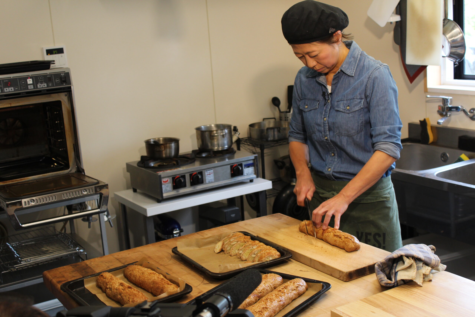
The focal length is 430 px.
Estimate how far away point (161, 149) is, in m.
2.633
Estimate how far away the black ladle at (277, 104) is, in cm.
350.8
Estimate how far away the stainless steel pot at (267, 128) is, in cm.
319.3
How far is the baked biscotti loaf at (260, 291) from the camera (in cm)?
115.1
